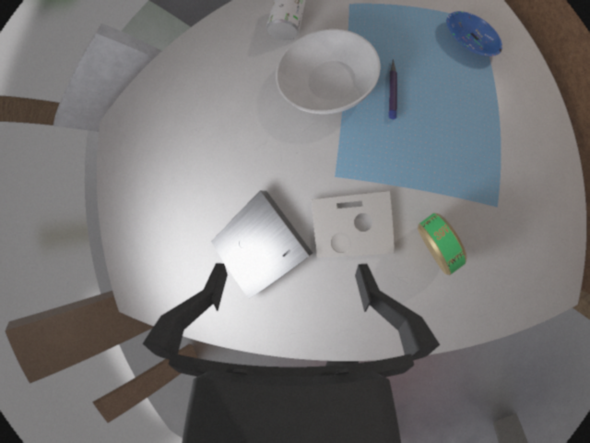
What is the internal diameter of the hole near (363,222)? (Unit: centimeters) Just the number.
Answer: 2.9
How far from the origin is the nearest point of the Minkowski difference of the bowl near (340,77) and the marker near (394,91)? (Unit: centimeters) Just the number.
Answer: 2.9
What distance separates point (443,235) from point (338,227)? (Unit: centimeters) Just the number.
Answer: 16.0
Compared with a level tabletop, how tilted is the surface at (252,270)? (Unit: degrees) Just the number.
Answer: 0
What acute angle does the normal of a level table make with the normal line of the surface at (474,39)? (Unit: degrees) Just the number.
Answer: 2
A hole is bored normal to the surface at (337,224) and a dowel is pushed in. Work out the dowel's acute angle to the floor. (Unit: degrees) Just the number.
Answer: 90
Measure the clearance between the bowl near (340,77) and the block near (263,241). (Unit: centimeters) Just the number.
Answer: 14.9
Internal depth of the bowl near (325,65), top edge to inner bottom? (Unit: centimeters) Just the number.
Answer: 4.5
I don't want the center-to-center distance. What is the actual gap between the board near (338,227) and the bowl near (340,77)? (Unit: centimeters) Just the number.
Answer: 12.7
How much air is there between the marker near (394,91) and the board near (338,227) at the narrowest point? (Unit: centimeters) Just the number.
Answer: 11.6
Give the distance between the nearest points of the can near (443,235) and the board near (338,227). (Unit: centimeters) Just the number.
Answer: 3.8
